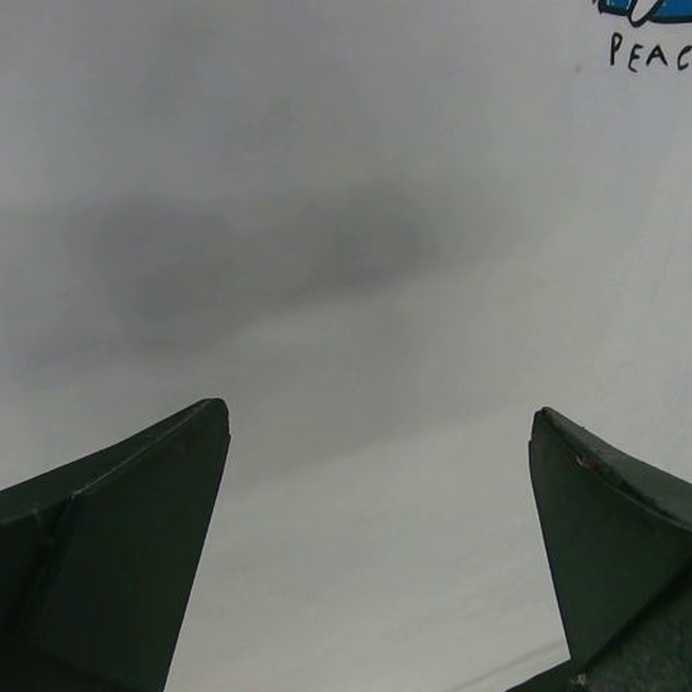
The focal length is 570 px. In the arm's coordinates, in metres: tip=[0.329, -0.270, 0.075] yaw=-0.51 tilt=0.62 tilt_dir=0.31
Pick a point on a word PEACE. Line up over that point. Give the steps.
Word PEACE: at (662, 55)
Spot straight below the gripper: (310, 338)
Error right in the image ≈ 0.135 m
Error up in the image ≈ 0.089 m
Image right, in the arm's axes = (cos(yaw), sin(yaw)) = (cos(-0.51), sin(-0.51)) = (0.873, -0.488)
Image up, in the arm's axes = (-sin(yaw), cos(yaw)) = (0.488, 0.873)
Move = error right × image right + error up × image up = 0.135 × (0.873, -0.488) + 0.089 × (0.488, 0.873) = (0.161, 0.012) m
New position = tip + move = (0.329, -0.270) + (0.161, 0.012) = (0.490, -0.258) m
Distance to move = √(0.161² + 0.012²) = 0.161 m
Lined up before the move (within 0.02 m)? 0.161 ≥ 0.02, so no
